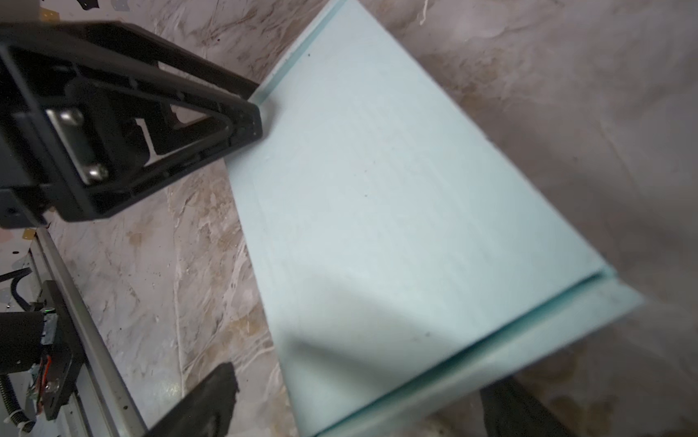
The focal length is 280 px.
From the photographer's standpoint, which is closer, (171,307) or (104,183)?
(104,183)

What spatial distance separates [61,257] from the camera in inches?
16.75

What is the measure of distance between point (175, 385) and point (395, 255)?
0.687 feet

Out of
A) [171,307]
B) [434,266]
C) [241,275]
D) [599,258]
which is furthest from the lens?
[171,307]

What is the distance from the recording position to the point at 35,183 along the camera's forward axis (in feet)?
0.36

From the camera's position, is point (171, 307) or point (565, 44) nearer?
point (565, 44)

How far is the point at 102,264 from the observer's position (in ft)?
1.09

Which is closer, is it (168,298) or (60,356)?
(168,298)

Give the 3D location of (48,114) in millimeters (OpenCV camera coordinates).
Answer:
(-105, -34, 101)

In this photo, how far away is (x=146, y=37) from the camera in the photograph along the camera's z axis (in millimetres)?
149

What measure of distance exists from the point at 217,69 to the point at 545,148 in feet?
0.56

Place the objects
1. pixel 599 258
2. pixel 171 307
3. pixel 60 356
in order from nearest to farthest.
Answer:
pixel 599 258
pixel 171 307
pixel 60 356

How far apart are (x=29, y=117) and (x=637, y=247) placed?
8.19 inches

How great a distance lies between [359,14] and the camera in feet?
0.40

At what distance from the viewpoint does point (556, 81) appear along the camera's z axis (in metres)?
0.11

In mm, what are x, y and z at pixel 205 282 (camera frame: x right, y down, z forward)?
(-108, 45, 213)

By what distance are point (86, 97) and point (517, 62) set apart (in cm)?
17.4

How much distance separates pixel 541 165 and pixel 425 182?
55mm

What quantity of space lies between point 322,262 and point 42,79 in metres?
0.11

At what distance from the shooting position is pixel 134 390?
23.5cm

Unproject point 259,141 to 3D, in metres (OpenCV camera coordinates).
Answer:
(-0.046, -0.037, 0.144)

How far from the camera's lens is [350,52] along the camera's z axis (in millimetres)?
119

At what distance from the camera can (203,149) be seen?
0.13m
